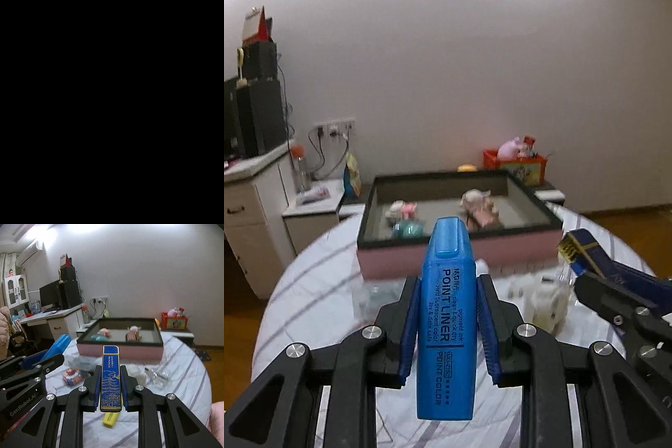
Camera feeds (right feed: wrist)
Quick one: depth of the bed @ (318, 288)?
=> 299mm.
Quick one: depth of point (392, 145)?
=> 1386mm.
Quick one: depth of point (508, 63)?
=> 1244mm.
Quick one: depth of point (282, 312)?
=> 256mm.
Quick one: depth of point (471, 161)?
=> 1515mm.
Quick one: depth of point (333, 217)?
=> 1117mm.
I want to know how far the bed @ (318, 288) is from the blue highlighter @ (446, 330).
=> 263mm.
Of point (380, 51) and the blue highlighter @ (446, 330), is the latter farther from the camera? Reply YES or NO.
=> NO.
